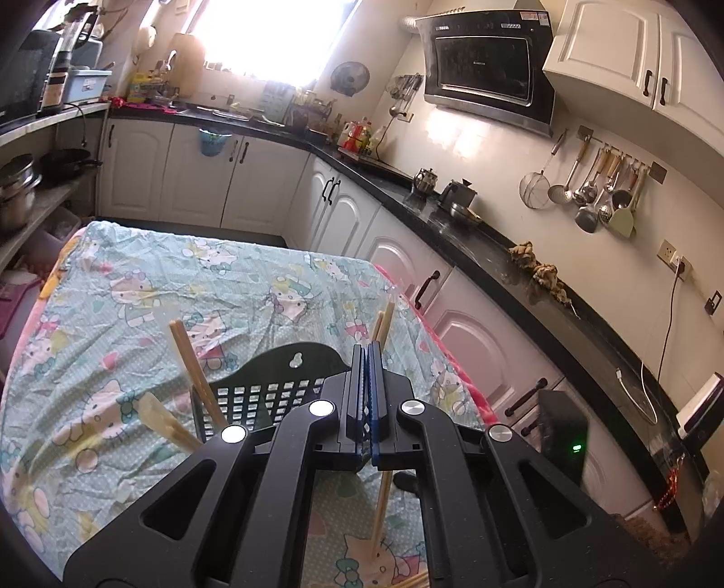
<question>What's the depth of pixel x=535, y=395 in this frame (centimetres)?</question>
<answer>46.9 centimetres</answer>
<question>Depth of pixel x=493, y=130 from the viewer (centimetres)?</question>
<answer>111.2 centimetres</answer>
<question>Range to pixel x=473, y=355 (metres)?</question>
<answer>0.612 metres</answer>
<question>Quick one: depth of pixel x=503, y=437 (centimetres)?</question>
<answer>6.2 centimetres</answer>
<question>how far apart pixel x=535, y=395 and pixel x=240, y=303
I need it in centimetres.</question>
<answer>59.7 centimetres</answer>
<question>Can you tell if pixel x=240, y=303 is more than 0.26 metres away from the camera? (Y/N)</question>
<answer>Y</answer>
